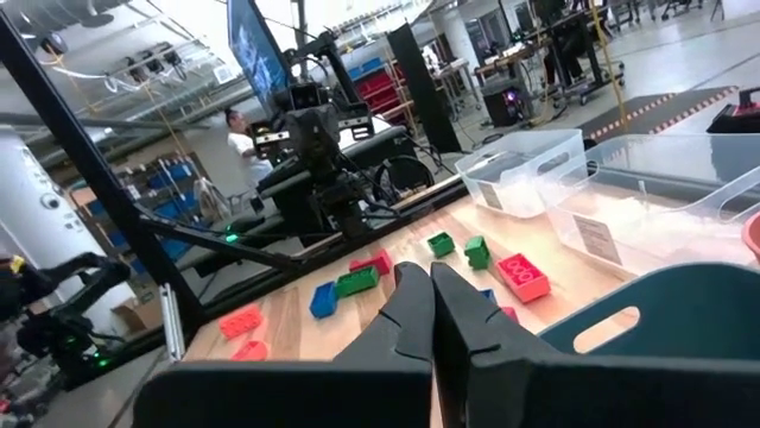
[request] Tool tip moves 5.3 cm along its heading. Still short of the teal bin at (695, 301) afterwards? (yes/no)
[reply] yes
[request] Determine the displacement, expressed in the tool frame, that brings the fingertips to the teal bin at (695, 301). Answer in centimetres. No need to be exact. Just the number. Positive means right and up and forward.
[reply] (18, -7, 11)
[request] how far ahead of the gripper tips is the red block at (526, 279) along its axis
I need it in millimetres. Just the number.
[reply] 251
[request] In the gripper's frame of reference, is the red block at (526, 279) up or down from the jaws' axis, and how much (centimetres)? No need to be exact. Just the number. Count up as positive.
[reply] -14
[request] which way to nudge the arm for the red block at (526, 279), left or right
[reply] right
